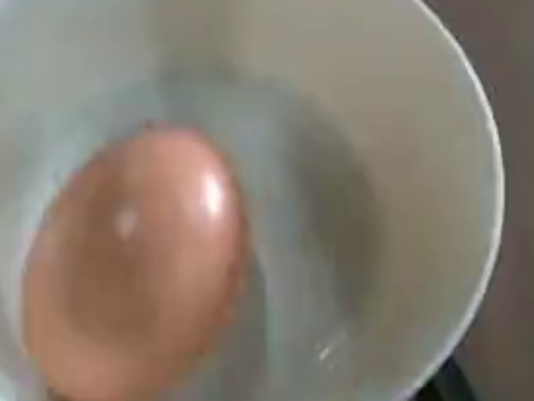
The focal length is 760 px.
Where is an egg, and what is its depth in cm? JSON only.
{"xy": [137, 261], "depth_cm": 14.5}
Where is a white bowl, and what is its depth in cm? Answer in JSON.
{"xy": [249, 28], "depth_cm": 19.2}
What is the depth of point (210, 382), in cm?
16.7
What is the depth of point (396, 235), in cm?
17.2
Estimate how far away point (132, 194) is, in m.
0.151
